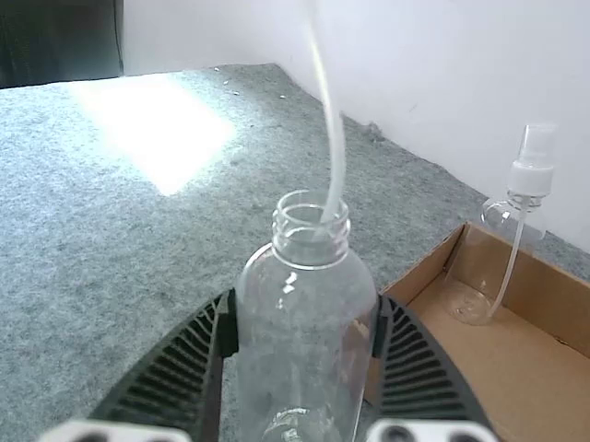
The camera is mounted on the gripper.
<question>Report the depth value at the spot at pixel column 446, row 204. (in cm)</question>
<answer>49 cm</answer>
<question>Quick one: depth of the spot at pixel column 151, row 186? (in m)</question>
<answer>0.40 m</answer>
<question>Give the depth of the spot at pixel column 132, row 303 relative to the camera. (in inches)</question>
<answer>11 in</answer>
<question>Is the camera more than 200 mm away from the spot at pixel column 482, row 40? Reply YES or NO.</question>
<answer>YES</answer>
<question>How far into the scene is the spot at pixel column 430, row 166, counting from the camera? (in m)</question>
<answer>0.56 m</answer>
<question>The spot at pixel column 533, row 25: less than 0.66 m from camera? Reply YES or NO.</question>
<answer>YES</answer>
